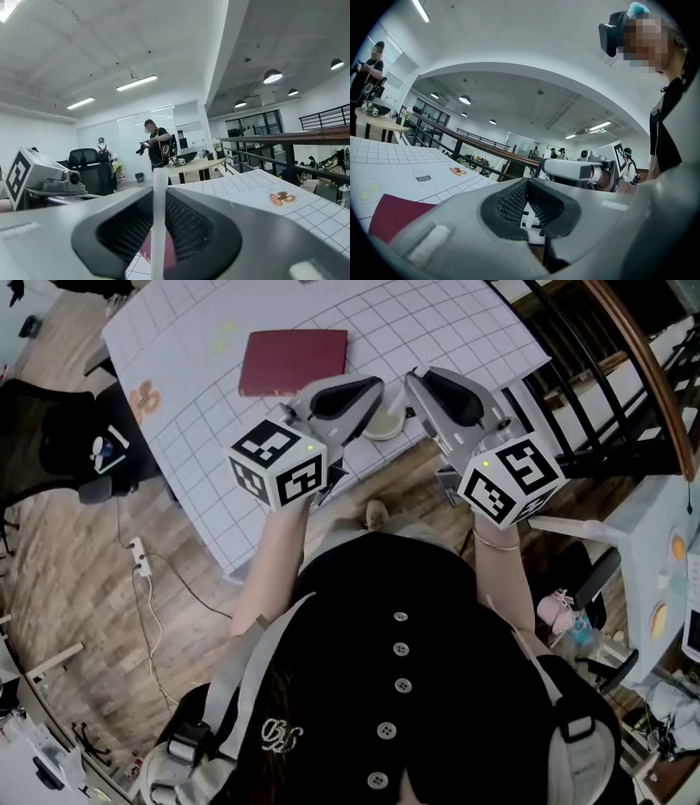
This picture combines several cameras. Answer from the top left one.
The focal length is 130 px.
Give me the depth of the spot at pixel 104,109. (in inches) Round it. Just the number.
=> 180
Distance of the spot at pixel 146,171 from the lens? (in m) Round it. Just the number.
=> 4.38
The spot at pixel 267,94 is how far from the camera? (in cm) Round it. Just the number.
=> 505
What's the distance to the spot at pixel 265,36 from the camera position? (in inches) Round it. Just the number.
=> 97
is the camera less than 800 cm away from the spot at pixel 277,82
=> Yes
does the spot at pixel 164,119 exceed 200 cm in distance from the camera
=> Yes
